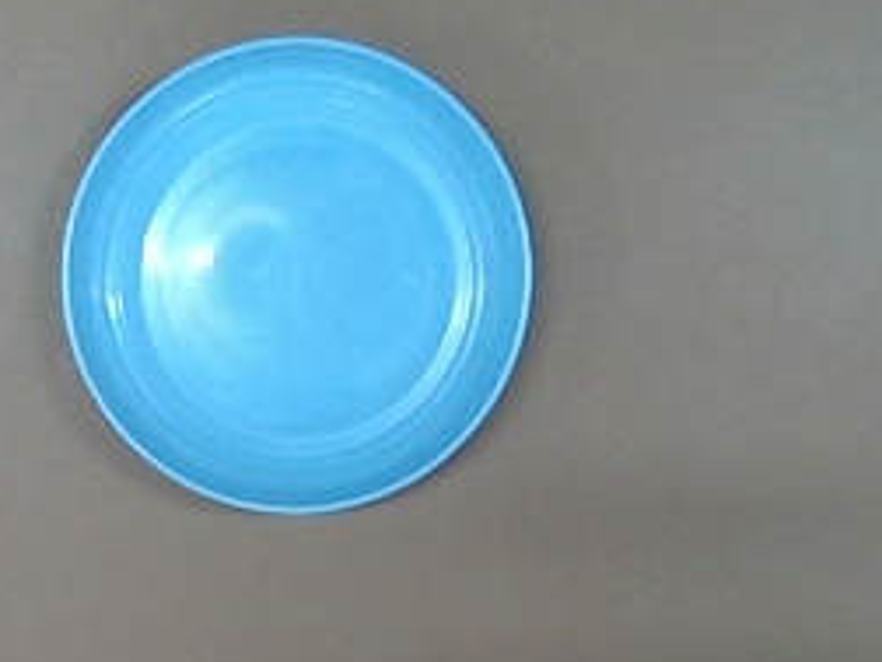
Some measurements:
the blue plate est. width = 20.1 centimetres
